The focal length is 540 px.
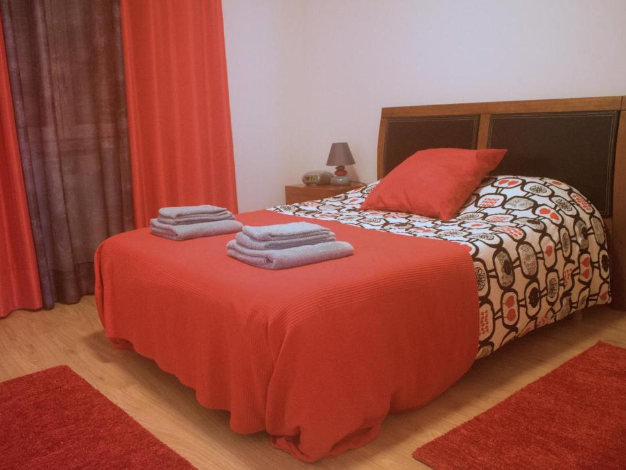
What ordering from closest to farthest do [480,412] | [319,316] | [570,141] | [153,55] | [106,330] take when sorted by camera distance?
[319,316]
[480,412]
[106,330]
[570,141]
[153,55]

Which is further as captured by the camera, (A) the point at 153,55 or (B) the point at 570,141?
(A) the point at 153,55

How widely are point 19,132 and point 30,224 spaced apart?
508mm

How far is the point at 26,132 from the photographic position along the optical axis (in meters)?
2.94

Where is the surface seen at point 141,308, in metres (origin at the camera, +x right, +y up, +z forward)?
(-0.69, -0.29, 2.16)

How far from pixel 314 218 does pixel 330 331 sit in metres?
1.29

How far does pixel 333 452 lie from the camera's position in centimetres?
167

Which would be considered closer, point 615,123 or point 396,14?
point 615,123

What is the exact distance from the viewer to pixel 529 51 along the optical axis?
10.1ft

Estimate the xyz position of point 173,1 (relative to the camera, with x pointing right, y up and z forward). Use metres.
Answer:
(-0.92, 1.53, 3.54)

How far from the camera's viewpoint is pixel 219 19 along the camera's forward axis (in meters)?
3.76

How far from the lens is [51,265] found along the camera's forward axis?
318 centimetres

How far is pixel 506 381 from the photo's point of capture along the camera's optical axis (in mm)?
2171

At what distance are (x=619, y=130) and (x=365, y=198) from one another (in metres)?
1.37

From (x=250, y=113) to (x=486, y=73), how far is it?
1762mm

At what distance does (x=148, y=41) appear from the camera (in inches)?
135

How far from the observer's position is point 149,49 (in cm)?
344

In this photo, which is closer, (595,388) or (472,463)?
(472,463)

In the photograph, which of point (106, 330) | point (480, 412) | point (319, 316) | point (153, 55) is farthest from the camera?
point (153, 55)

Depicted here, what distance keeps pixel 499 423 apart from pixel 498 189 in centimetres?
135

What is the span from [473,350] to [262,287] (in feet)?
2.96

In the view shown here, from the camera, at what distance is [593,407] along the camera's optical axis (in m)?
1.93

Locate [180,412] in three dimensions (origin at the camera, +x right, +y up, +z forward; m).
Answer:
(-0.49, -0.65, 1.98)
